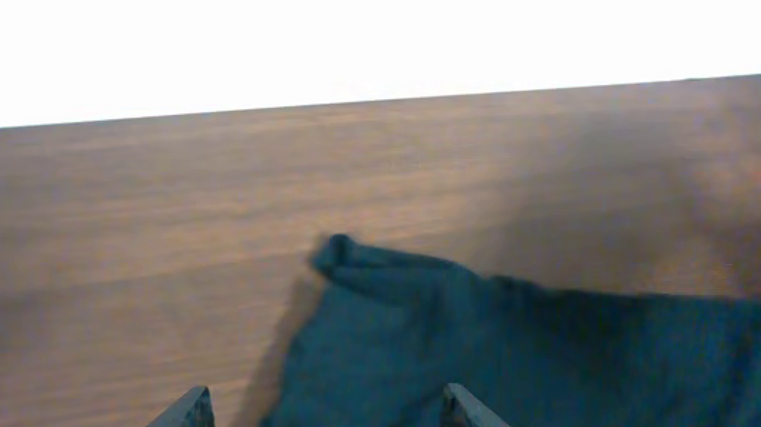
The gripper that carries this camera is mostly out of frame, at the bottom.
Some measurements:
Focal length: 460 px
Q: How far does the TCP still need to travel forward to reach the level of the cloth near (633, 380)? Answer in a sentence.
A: The cloth near (633, 380) lies ahead of the gripper tips, along the gripper axis, by 0.172 metres.
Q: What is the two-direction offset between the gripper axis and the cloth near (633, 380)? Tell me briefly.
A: Go 0.209 metres to the right and 0.149 metres down.
